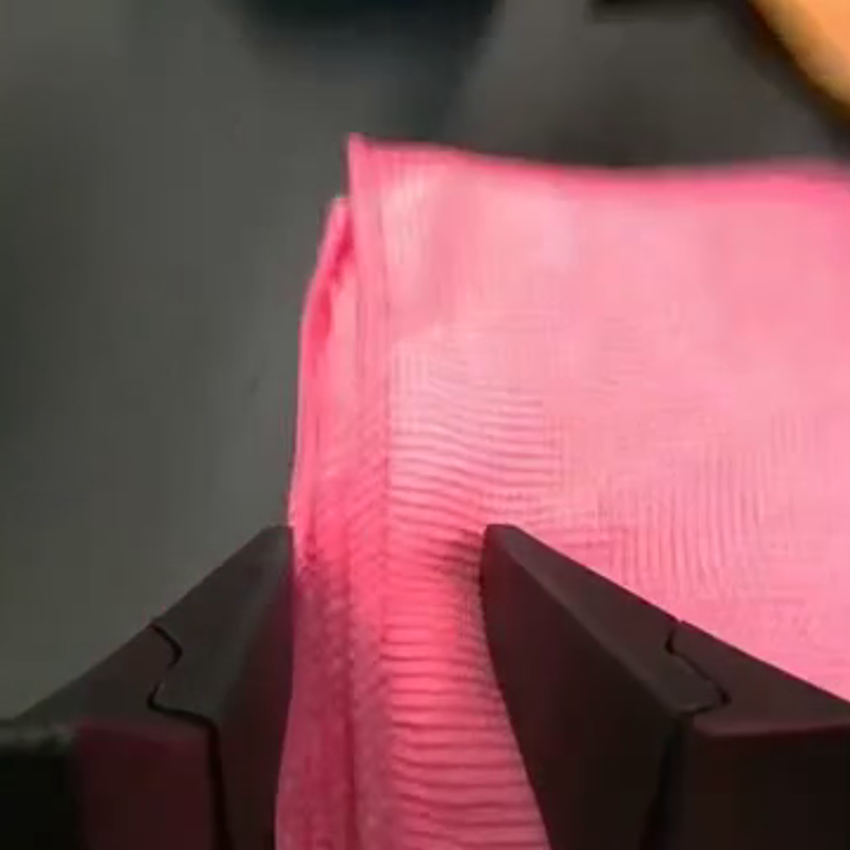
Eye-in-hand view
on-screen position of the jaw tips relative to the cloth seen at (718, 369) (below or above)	below
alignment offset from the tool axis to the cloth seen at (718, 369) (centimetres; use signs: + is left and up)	-5.9, +2.1
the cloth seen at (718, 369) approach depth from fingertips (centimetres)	3.2
